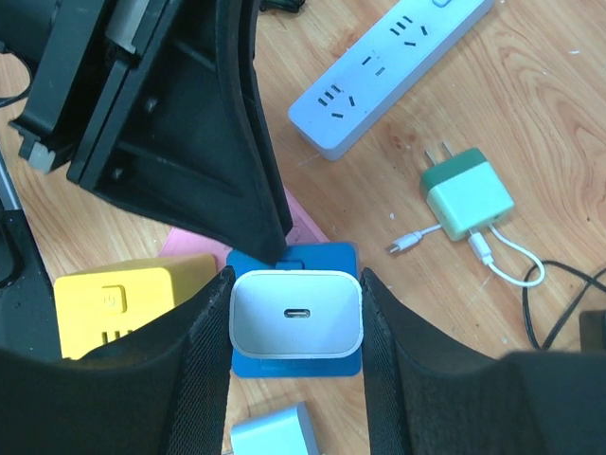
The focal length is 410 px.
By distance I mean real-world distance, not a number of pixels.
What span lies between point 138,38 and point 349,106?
16.6 cm

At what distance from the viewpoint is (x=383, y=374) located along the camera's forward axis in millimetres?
90

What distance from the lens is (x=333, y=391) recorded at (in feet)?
0.845

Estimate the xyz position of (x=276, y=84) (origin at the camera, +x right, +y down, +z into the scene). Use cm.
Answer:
(-1.9, -10.8, 30.7)

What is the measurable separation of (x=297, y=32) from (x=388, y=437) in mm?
302

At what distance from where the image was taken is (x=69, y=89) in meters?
0.122

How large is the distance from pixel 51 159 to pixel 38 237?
0.228m

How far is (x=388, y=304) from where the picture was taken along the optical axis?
107mm

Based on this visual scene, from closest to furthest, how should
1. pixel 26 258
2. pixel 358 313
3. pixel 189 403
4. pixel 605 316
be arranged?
pixel 189 403 → pixel 358 313 → pixel 605 316 → pixel 26 258

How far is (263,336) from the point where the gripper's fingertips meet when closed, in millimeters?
29

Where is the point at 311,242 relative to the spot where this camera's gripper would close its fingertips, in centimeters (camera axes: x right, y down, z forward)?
(0.6, -1.0, 8.4)

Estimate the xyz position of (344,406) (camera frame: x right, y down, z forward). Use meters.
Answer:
(0.026, 0.112, 0.255)

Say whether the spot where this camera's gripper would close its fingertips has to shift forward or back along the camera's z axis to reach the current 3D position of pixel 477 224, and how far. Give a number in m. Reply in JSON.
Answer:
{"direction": "forward", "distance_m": 0.087}

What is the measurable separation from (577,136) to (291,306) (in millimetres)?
246

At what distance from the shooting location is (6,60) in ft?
1.167

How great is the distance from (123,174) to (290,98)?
0.180 meters

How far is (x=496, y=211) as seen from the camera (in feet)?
0.768

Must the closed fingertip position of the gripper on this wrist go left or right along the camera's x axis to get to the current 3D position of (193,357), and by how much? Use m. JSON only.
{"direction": "left", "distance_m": 0.023}

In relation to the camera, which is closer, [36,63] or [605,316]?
[36,63]

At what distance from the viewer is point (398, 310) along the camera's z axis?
100mm

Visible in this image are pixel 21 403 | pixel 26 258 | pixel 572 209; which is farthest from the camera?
pixel 26 258

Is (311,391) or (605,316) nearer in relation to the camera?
(605,316)

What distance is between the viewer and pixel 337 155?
277 millimetres

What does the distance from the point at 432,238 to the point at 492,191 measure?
0.161 feet

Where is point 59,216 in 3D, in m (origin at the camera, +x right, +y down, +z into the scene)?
(-0.186, -0.008, 0.316)

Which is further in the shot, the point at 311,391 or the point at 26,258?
the point at 26,258

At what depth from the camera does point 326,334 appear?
129mm
